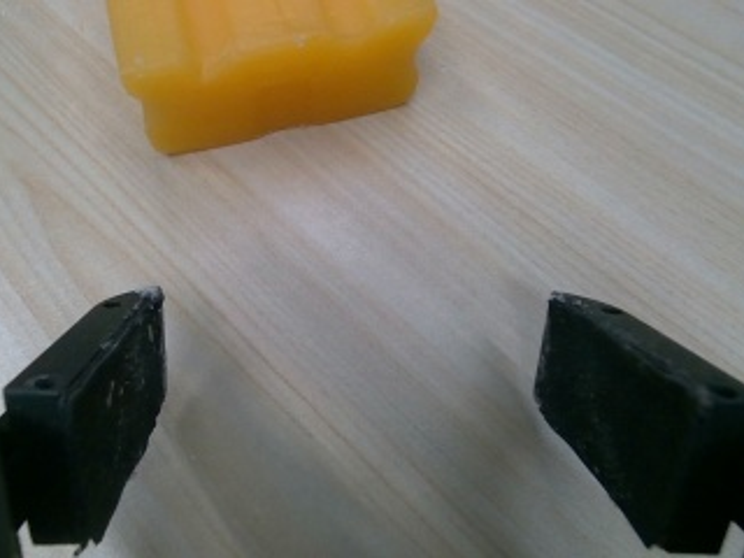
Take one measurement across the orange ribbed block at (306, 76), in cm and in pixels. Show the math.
Actual size: about 7.1 cm
Edge pixels: (122, 76), (415, 76)
Size in pixels = 415 - 122 = 293 px
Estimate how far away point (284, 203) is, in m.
0.129
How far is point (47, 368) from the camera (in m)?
0.067
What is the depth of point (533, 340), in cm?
11.6
